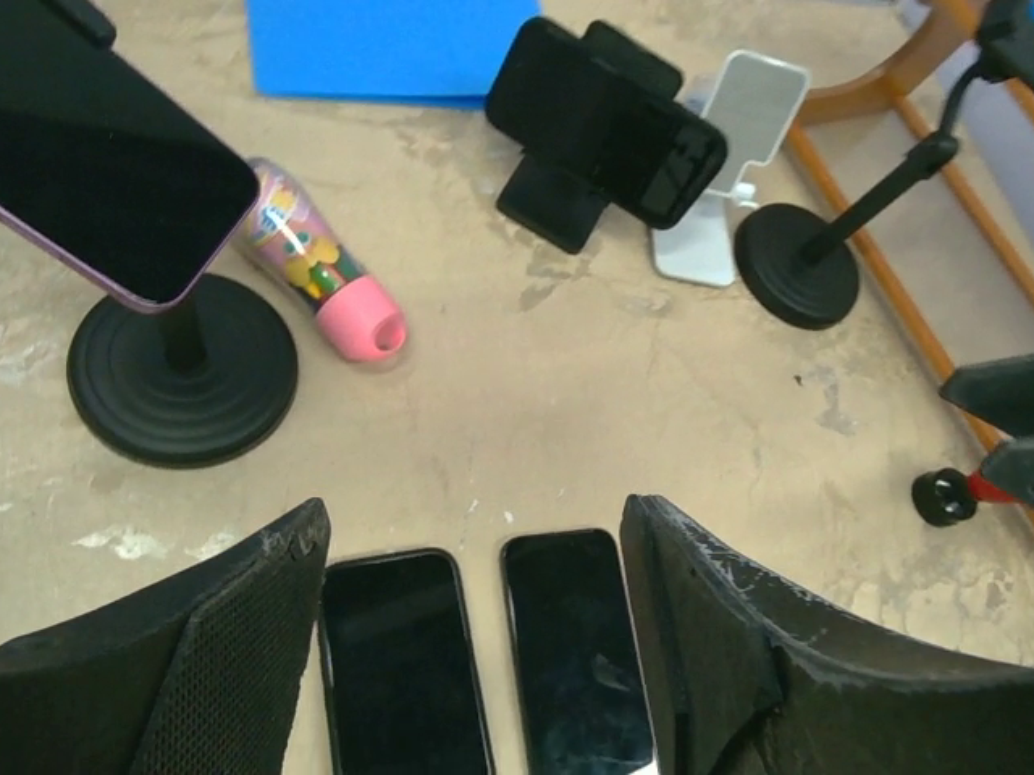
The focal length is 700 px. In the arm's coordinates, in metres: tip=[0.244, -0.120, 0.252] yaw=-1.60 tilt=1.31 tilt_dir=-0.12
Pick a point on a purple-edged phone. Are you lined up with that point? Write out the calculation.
Purple-edged phone: pixel (70, 146)
Spot straight below the gripper: (362, 641)
Gap right in the picture: about -0.124 m
Gap up in the picture: about 0.122 m
Picture right, in the arm's axes = (cos(yaw), sin(yaw)) = (cos(-1.60), sin(-1.60)) = (-0.029, -1.000)
Picture up, in the arm's axes = (-sin(yaw), cos(yaw)) = (1.000, -0.029)
Move = gap right * picture right + gap up * picture up = -0.124 * (-0.029, -1.000) + 0.122 * (1.000, -0.029) = (0.126, 0.120) m
Goal = tip + move = (0.244, -0.120) + (0.126, 0.120) = (0.370, 0.000) m
Distance to move = sqrt(0.126^2 + 0.120^2) = 0.174 m
Lined up (within 0.02 m)? 0.174 >= 0.02, so no
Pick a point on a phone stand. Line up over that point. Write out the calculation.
Phone stand: pixel (745, 100)
Spot straight below the gripper: (362, 641)
Gap right in the picture: about 0.207 m
Gap up in the picture: about 0.340 m
Picture right, in the arm's axes = (cos(yaw), sin(yaw)) = (cos(-1.60), sin(-1.60)) = (-0.029, -1.000)
Picture up, in the arm's axes = (-sin(yaw), cos(yaw)) = (1.000, -0.029)
Move = gap right * picture right + gap up * picture up = 0.207 * (-0.029, -1.000) + 0.340 * (1.000, -0.029) = (0.334, -0.217) m
Goal = tip + move = (0.244, -0.120) + (0.334, -0.217) = (0.578, -0.337) m
Distance to move = sqrt(0.334^2 + (-0.217)^2) = 0.398 m
Already lined up (within 0.02 m)? 0.398 >= 0.02, so no
